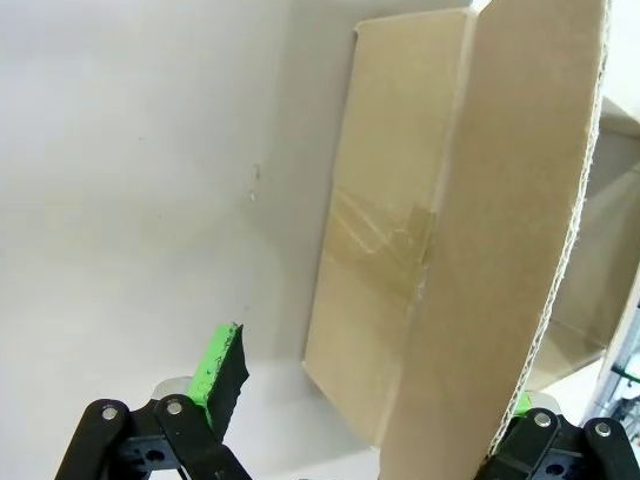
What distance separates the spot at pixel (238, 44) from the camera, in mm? 227 mm
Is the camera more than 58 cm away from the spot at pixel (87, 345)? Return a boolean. False
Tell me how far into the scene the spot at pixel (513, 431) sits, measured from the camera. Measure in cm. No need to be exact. 9 cm
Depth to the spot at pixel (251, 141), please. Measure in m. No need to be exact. 0.25 m
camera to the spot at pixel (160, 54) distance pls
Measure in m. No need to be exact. 0.21 m
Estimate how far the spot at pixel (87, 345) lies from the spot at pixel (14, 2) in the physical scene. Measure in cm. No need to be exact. 21 cm
